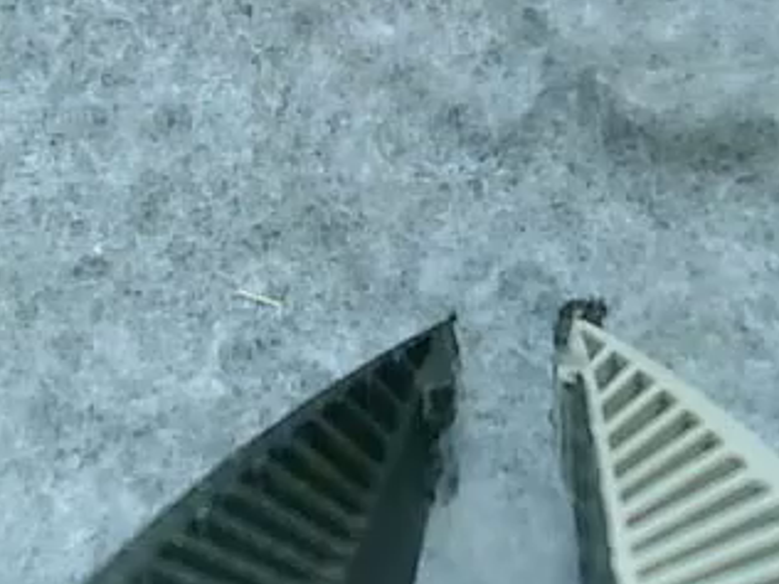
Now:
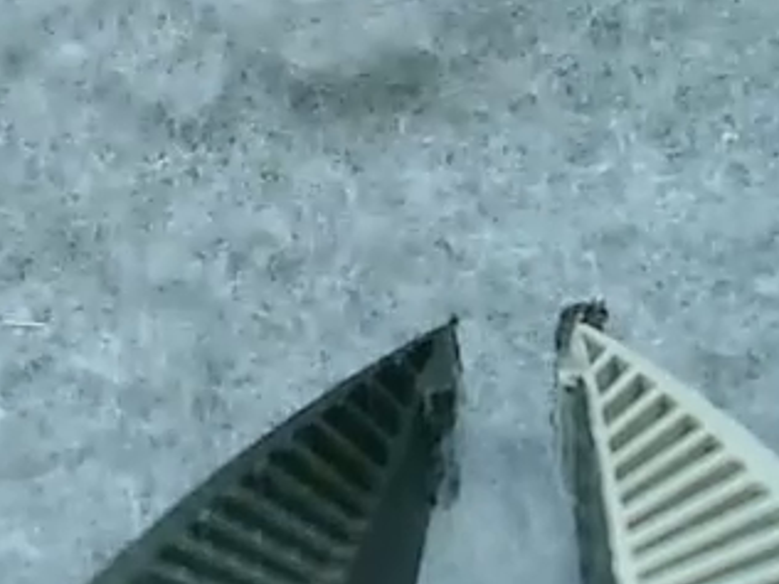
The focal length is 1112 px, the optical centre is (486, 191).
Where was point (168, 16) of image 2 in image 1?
[484, 14]
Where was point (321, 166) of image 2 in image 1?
[620, 211]
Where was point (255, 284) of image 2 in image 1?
[520, 318]
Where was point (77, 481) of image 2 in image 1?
hidden
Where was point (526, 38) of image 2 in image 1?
out of view
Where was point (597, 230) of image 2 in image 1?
out of view
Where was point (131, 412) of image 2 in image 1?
hidden
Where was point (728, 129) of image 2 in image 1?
out of view
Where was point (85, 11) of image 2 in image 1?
out of view
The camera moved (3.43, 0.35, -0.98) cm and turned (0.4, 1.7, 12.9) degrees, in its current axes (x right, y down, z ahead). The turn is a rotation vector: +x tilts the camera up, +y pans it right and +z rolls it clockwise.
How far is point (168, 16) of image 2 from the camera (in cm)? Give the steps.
In image 1: (484, 14)
Lens distortion: small
Without the rotation = (484, 14) rotated by (-0.4, -1.7, -12.9) degrees = (413, 30)
Disparity in x = 413 − 168 = 245 px
Pixels from centre = 413 − 486 = -73 px
Depth = (focal length × move right − pixels from centre × move ahead) ÷ disparity = (1112 × 3.43 − (-73) × (-0.98)) ÷ 245 = (3814.16 − 71.54) ÷ 245 = 3742.62 ÷ 245 = 15.3 cm
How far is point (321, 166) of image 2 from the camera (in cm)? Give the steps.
In image 1: (620, 211)
Lens distortion: small
Without the rotation = (620, 211) rotated by (-0.4, -1.7, -12.9) degrees = (589, 192)
Disparity in x = 589 − 321 = 268 px
Pixels from centre = 589 − 486 = 103 px
Depth = (focal length × move right − pixels from centre × move ahead) ÷ disparity = (1112 × 3.43 − 103 × (-0.98)) ÷ 268 = (3814.16 − (-100.94)) ÷ 268 = 3915.1 ÷ 268 = 14.6 cm
